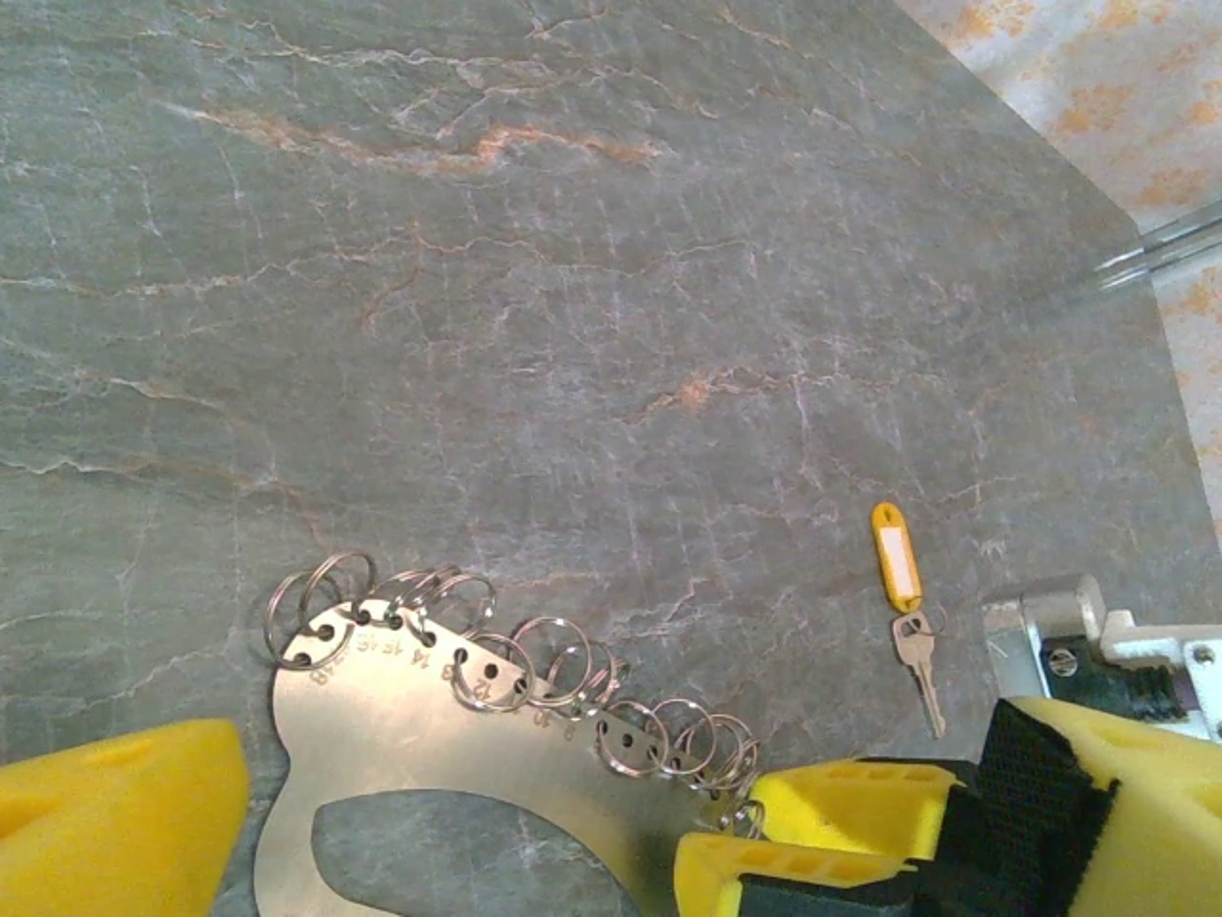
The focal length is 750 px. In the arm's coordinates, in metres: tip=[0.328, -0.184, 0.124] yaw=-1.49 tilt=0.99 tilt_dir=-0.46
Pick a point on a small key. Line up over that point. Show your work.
Small key: at (921, 673)
Spot straight below the gripper: (327, 735)
Offset right in the image ≈ 0.246 m
Offset up in the image ≈ 0.024 m
Image right, in the arm's axes = (cos(yaw), sin(yaw)) = (cos(-1.49), sin(-1.49)) = (0.081, -0.997)
Image up, in the arm's axes = (-sin(yaw), cos(yaw)) = (0.997, 0.081)
Move = offset right * image right + offset up * image up = 0.246 * (0.081, -0.997) + 0.024 * (0.997, 0.081) = (0.044, -0.243) m
Goal = tip + move = (0.328, -0.184) + (0.044, -0.243) = (0.372, -0.427) m
Length of the move = sqrt(0.044^2 + (-0.243)^2) = 0.247 m
Lined up before the move (within 0.02 m)? 0.247 >= 0.02, so no
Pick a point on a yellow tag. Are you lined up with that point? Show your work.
Yellow tag: at (896, 554)
Spot straight below the gripper: (327, 735)
Offset right in the image ≈ 0.234 m
Offset up in the image ≈ 0.073 m
Image right, in the arm's axes = (cos(yaw), sin(yaw)) = (cos(-1.49), sin(-1.49)) = (0.081, -0.997)
Image up, in the arm's axes = (-sin(yaw), cos(yaw)) = (0.997, 0.081)
Move = offset right * image right + offset up * image up = 0.234 * (0.081, -0.997) + 0.073 * (0.997, 0.081) = (0.092, -0.227) m
Goal = tip + move = (0.328, -0.184) + (0.092, -0.227) = (0.420, -0.411) m
Length of the move = sqrt(0.092^2 + (-0.227)^2) = 0.245 m
Lined up (within 0.02 m)? 0.245 >= 0.02, so no
